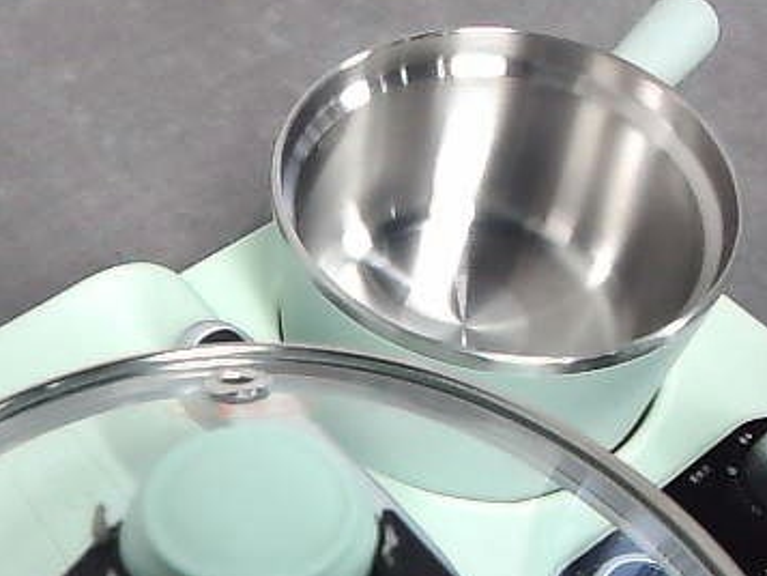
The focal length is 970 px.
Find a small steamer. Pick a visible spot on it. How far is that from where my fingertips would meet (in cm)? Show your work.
Where the fingertips would meet: at (260, 551), depth ≈ 12.3 cm
Small steamer: at (505, 231), depth ≈ 38.9 cm
Ahead = object depth − fingertip depth = 38.9 − 12.3 = 26.6 cm
Right of the fingertips ≈ 10.0 cm
Down from the fingertips ≈ -6.4 cm
Total distance = √(ahead² + right² + down²) = √(26.6² + 10.0² + (-6.4)²) = 29.1 cm
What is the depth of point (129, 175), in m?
0.531
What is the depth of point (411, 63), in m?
0.354
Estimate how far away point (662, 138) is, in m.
0.344
